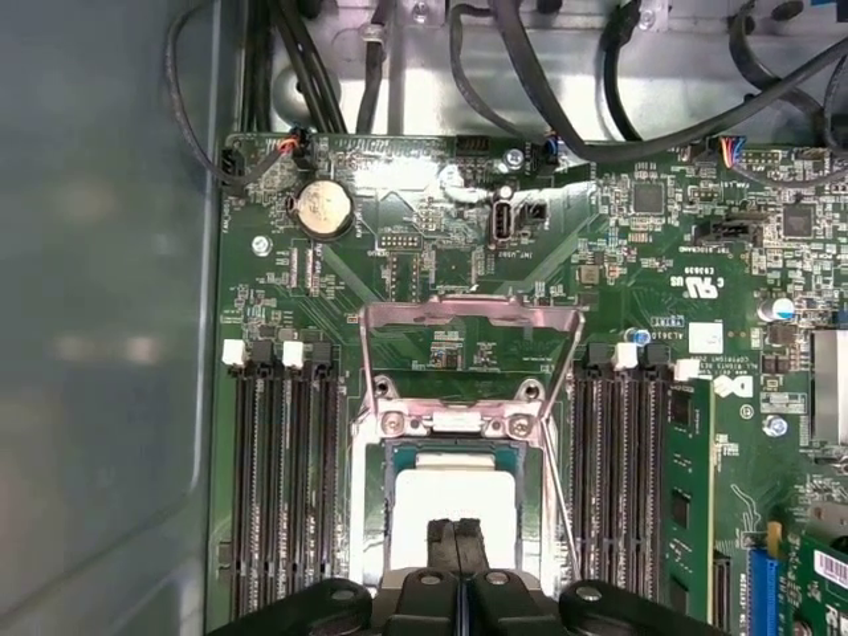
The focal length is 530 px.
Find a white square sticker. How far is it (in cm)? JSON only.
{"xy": [705, 338], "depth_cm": 19.9}
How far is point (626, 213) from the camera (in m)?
0.20
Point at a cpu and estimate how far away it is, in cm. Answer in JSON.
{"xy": [451, 493], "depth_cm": 18.7}
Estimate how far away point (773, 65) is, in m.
0.22
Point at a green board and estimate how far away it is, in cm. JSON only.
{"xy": [437, 265], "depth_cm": 19.9}
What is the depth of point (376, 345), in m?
0.20
